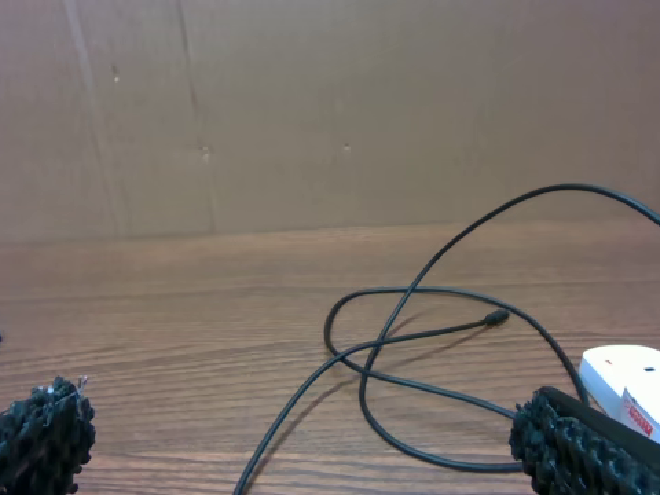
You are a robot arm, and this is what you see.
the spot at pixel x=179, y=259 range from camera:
56.7 centimeters
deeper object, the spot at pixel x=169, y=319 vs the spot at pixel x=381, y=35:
the spot at pixel x=381, y=35
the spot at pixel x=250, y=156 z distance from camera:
58.4 centimeters
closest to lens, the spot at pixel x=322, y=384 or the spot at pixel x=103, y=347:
the spot at pixel x=322, y=384
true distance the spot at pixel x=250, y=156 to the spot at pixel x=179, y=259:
16.3 centimeters
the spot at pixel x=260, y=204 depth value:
61.0 centimeters
